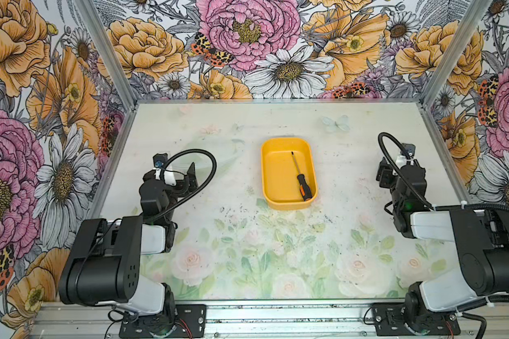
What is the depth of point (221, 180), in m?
1.02
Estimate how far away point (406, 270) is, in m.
0.84
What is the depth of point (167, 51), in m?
1.11
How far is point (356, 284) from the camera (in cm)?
80.8
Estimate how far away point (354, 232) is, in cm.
89.9
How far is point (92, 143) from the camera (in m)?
1.01
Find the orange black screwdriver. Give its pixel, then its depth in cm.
(306, 195), 94.5 cm
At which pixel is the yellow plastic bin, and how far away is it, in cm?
(280, 187), 98.4 cm
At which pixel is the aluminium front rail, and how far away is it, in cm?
(225, 321), 76.6 cm
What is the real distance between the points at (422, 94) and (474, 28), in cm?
33.2
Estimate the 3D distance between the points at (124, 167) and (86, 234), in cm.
60.3
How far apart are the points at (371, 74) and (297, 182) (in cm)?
52.2
